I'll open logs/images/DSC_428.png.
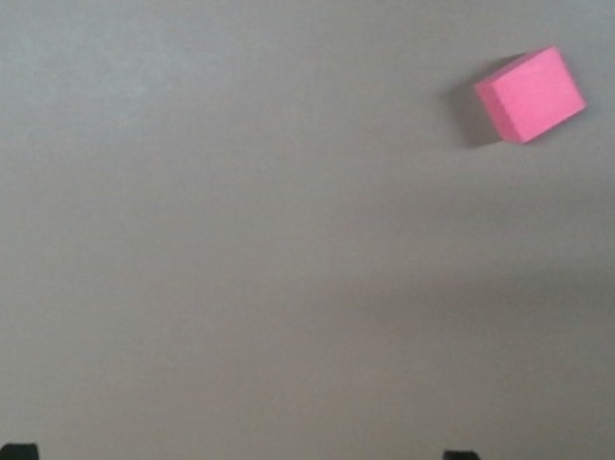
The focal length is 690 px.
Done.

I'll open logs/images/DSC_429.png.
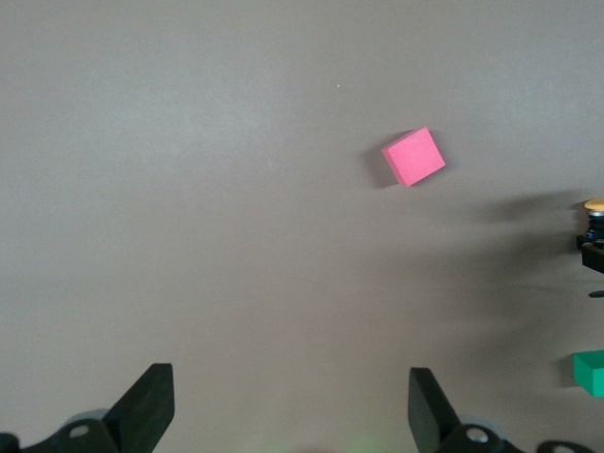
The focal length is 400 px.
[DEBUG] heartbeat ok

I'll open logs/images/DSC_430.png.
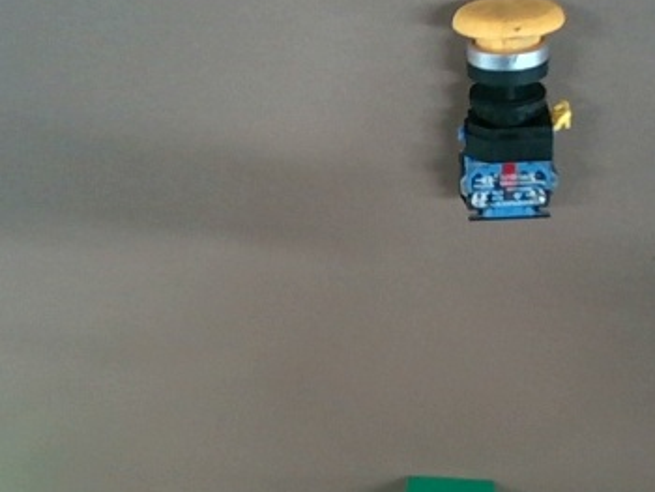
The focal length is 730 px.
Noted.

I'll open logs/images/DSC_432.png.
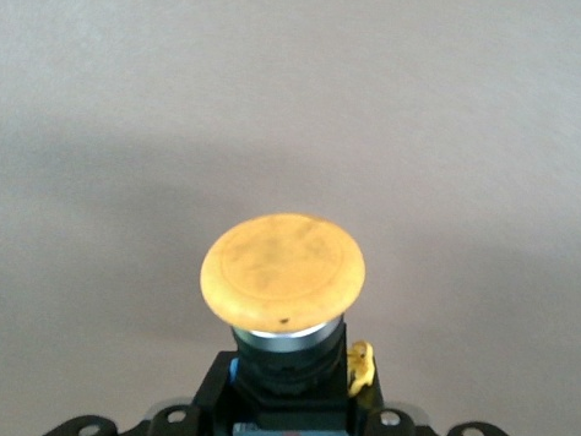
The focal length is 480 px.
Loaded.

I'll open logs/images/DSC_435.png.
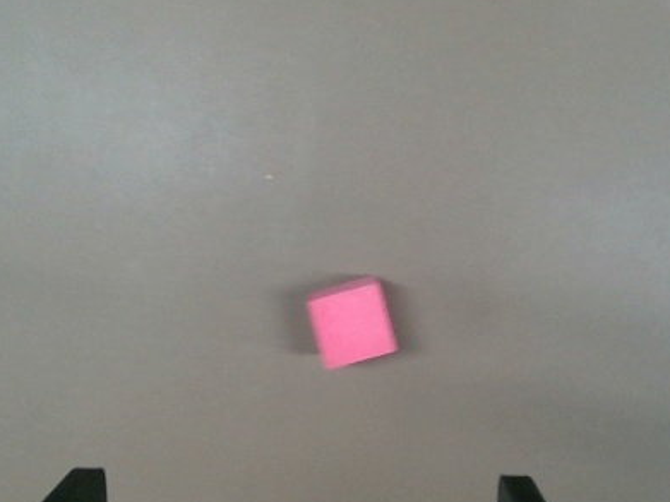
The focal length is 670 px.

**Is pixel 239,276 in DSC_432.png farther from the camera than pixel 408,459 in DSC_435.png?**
No

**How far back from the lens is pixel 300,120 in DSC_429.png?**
60 cm

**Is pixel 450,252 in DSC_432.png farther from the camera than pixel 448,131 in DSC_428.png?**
No

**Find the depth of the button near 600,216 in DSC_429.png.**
57 cm

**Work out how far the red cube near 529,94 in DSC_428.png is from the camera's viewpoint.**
58 cm

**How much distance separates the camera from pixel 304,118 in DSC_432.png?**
23 cm

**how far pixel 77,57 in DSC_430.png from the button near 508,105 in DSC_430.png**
17 cm

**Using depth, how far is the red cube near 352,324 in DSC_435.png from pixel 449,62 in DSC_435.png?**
25 cm

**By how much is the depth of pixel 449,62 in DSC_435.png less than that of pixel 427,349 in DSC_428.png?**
9 cm

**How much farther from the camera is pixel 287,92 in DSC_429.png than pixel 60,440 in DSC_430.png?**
18 cm

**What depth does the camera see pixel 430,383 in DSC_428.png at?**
68 cm

